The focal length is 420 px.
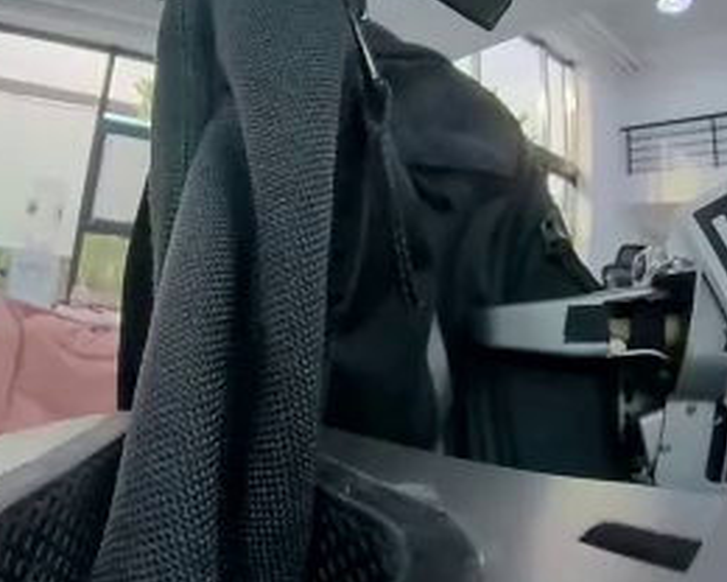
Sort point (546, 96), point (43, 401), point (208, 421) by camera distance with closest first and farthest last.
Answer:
point (208, 421) → point (43, 401) → point (546, 96)

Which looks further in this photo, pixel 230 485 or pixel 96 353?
pixel 96 353

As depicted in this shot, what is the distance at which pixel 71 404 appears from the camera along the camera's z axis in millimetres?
793

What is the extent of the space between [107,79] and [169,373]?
3652 mm

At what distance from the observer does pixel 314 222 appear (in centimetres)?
9.1

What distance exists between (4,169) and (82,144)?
0.678 meters

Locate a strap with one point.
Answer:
[233, 250]

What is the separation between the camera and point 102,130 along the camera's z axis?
8.917 ft

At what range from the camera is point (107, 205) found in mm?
2864

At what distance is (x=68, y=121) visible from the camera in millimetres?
2543

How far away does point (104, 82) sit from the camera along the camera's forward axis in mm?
2661

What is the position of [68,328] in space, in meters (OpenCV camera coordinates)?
(-0.681, 0.120, 0.849)

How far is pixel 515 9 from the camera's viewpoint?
96.69 inches

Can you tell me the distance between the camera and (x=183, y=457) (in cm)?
8.3

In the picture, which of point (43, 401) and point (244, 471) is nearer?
point (244, 471)

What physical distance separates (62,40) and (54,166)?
1.105 metres

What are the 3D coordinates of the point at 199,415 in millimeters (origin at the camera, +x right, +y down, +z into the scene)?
(-32, 27, 84)

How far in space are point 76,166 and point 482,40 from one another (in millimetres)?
3288
